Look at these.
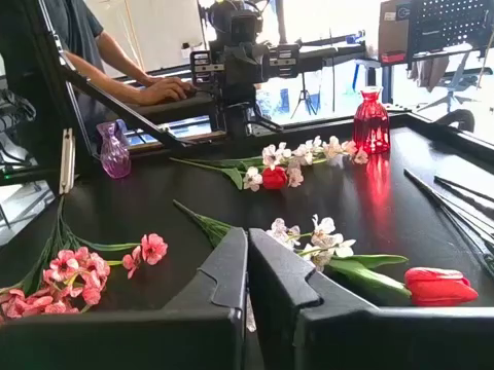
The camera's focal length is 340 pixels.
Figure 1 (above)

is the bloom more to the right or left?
left
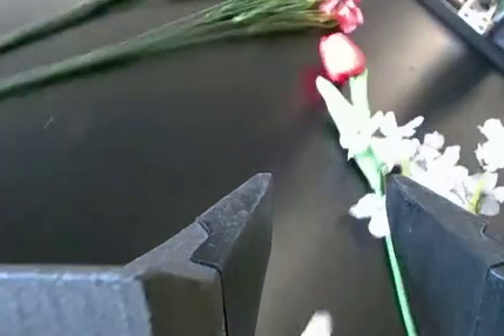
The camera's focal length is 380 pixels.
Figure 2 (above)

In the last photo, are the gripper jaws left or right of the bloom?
left
